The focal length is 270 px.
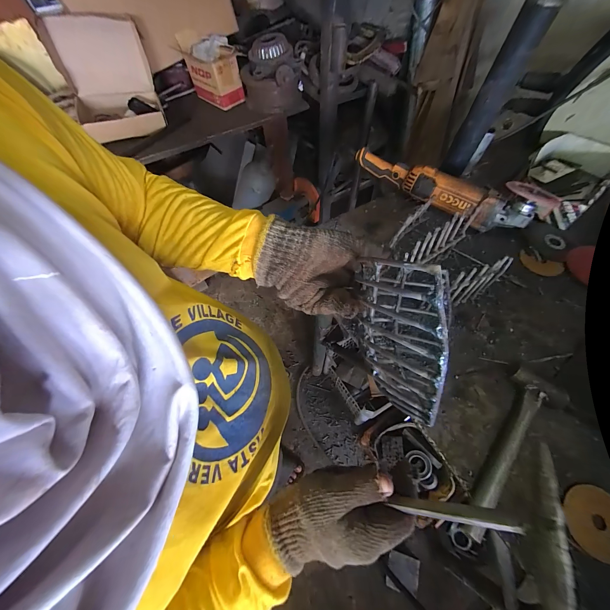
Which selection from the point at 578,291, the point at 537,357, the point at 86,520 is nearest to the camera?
the point at 86,520

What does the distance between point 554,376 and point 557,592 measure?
1.213 feet

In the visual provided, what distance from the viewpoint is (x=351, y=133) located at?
1177 mm

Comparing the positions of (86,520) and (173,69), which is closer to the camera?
(86,520)

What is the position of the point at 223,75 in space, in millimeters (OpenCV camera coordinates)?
(-299, -839, 989)

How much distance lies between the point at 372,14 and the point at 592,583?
1763 millimetres

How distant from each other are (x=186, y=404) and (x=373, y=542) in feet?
0.648

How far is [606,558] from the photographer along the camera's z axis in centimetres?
31.2

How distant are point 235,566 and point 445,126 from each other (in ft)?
4.224

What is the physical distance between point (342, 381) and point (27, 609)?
108.7 cm

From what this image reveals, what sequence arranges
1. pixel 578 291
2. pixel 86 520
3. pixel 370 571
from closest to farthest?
pixel 86 520 < pixel 578 291 < pixel 370 571

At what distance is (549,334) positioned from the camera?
0.453m

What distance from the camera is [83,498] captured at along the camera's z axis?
0.428 feet

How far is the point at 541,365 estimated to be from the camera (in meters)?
0.423

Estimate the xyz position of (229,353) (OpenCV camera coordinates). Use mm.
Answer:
(-81, 52, 290)

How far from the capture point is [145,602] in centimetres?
16.9

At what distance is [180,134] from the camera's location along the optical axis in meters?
1.002

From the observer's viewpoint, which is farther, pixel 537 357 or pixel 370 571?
pixel 370 571

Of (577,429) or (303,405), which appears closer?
(577,429)

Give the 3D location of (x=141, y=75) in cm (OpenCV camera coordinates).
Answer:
(-60.3, -84.7, 99.8)

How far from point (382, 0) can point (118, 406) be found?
1.666 meters

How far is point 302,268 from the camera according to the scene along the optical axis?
0.291 m

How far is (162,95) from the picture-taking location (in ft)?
3.770
